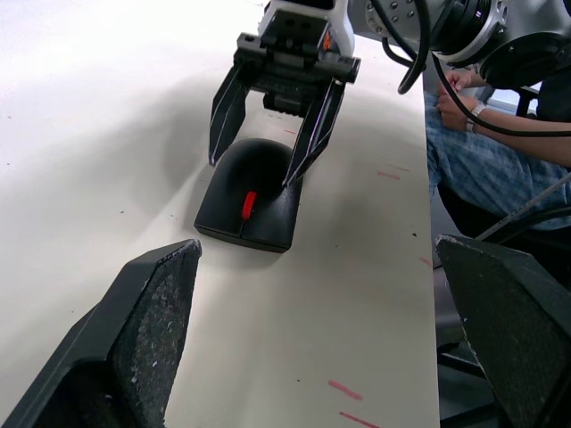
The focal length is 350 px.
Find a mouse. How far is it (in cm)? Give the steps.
Position in the image: (246, 209)
Edge pixels: (209, 183), (299, 201)
Size in pixels = √((299 − 209)² + (201 − 183)²) = 92 px
Real size ≈ 5.7 cm
Depth = focal length × real size ÷ size in pixels = 350 × 5.7 ÷ 92 = 21.7 cm
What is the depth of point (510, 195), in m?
0.913
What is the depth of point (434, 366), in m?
0.176
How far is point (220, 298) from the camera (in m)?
0.179
